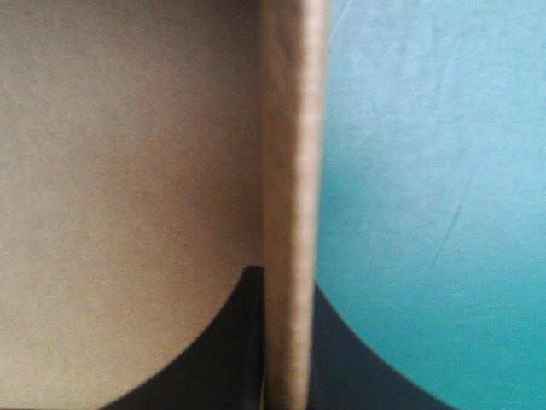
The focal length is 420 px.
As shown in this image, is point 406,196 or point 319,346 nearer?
point 319,346

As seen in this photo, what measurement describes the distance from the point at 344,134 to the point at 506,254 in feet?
0.278

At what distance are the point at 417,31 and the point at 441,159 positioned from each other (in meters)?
0.049

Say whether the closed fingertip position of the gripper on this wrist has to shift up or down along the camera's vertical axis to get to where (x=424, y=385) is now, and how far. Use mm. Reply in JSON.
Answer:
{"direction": "down", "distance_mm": 57}

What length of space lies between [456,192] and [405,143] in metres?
0.029

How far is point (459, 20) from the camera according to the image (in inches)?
6.06

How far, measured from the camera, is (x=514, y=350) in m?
0.186

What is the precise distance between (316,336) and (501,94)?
0.127 meters

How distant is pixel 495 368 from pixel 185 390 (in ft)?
0.573

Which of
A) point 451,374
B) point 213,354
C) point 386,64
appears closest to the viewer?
point 213,354

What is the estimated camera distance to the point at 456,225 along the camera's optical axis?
0.173 m

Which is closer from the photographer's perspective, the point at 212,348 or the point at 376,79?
the point at 212,348

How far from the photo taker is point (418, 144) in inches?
6.49

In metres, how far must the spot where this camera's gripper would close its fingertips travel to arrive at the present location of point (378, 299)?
0.074

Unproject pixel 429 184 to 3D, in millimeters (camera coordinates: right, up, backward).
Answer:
(63, 0, -169)

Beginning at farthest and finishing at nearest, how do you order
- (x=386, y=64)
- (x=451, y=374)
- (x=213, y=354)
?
(x=451, y=374)
(x=386, y=64)
(x=213, y=354)

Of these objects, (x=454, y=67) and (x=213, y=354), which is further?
(x=454, y=67)

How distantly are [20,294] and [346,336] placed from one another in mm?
147

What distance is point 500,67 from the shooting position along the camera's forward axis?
158 mm

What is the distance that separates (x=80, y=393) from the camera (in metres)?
0.184

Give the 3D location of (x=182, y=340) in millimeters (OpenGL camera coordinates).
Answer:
(-38, -65, -177)

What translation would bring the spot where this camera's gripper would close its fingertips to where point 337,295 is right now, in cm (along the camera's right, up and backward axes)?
(2.6, -1.5, -5.7)

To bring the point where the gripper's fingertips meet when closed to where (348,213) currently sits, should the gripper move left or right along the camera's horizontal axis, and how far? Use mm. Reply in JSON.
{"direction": "right", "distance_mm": 30}

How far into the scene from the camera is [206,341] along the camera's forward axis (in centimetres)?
8.0

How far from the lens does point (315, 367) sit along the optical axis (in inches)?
2.82

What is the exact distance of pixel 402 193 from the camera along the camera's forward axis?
0.169 m

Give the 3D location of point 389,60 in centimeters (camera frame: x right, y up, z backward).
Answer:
(4.3, 4.6, -15.7)
